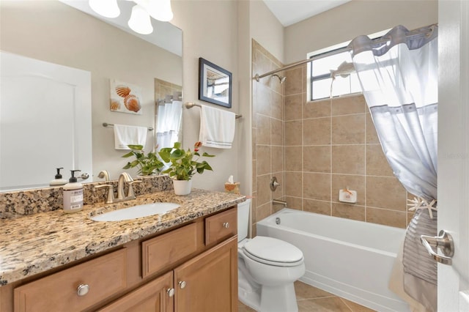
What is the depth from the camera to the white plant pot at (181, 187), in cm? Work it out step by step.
Opposite edges: (173, 187), (191, 187)
True size parallel to the image plane ≈ 11.0 cm
Size in the image = 191 − 173 = 18 px
Focal length ≈ 200 px
Depth = focal length × true size / size in the image = 200 × 11.0 / 18 = 122.2 cm
